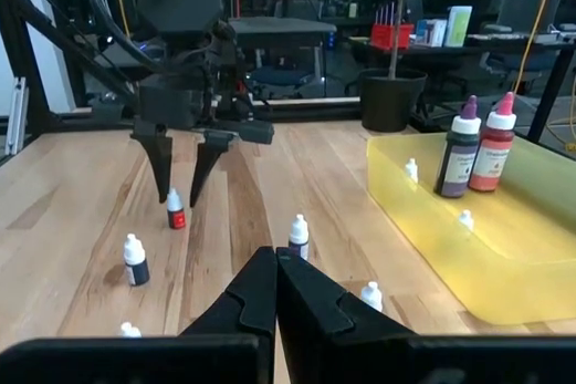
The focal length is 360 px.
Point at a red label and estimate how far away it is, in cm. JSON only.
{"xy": [179, 219], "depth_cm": 40.0}
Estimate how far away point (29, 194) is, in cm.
49.1
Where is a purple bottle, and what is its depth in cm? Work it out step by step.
Pixel: (462, 136)
Endpoints: (447, 143), (477, 150)
Size in pixels = √((477 − 447)² + (150 − 143)²) = 31 px
Real size ≈ 3.5 cm
Depth = focal length × real size / size in pixels = 360 × 3.5 / 31 = 40.6 cm
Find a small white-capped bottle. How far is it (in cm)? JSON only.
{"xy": [300, 226], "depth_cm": 33.2}
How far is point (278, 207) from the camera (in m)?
0.436
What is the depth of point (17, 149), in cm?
62.7
